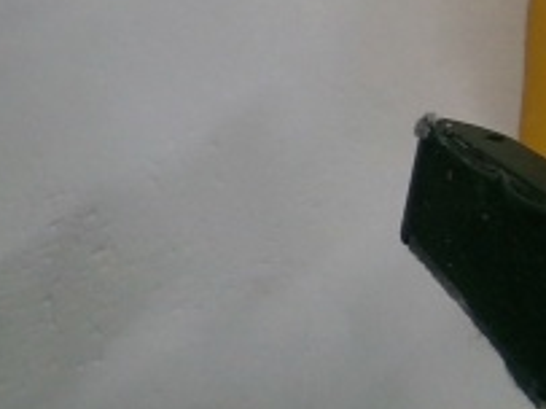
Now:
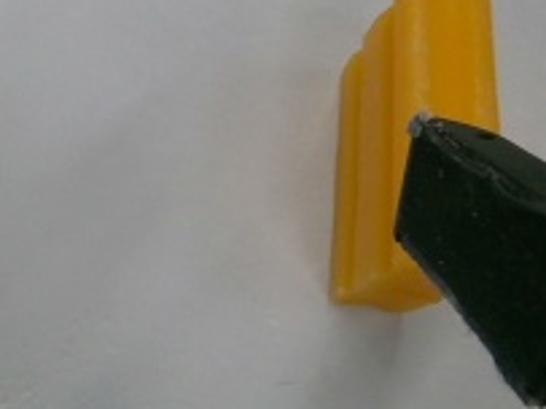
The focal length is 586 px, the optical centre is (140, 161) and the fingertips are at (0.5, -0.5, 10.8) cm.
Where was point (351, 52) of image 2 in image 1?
out of view
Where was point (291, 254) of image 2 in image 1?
[467, 110]
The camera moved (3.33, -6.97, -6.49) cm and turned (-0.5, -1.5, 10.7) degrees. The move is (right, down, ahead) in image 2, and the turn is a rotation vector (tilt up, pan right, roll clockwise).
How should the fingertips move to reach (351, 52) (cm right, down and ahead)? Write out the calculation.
In image 1: out of view, so can't triangulate
Depth: about 26.8 cm
Right of the camera = (x - centre x) * depth / focal length = (351 - 140) * 26.8 / 586 = 9.6 cm
Down from the camera = (y - centre y) * depth / focal length = (52 - 161) * 26.8 / 586 = -5.0 cm
Offset = (right, down, depth) - fingertips = (9.6, -5.0, 26.8) - (0.5, -0.5, 10.8) = (9.1, -4.5, 16.0) cm
Between the fingers? no
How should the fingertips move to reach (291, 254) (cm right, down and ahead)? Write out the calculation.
In image 1: (467, 110)
Lens distortion: small
With the camera's turn undone = (467, 110) rotated by (0.5, 1.5, -10.7) degrees = (472, 42)
Shift in y = 42 - 254 = -212 px
Pixels from centre = 42 - 161 = -119 px
Depth = (focal length * move down - pixels from centre * move ahead) / shift = (586 * (-6.97) - (-119) * (-6.49)) / (-212) = (-4084.42 - 772.31) / (-212) = -4856.73 / (-212) = 22.9 cm
Right of the camera = (x - centre x) * depth / focal length = (291 - 140) * 22.9 / 586 = 5.9 cm
Down from the camera = (y - centre y) * depth / focal length = (254 - 161) * 22.9 / 586 = 3.6 cm
Offset = (right, down, depth) - fingertips = (5.9, 3.6, 22.9) - (0.5, -0.5, 10.8) = (5.4, 4.1, 12.1) cm
Between the fingers? no
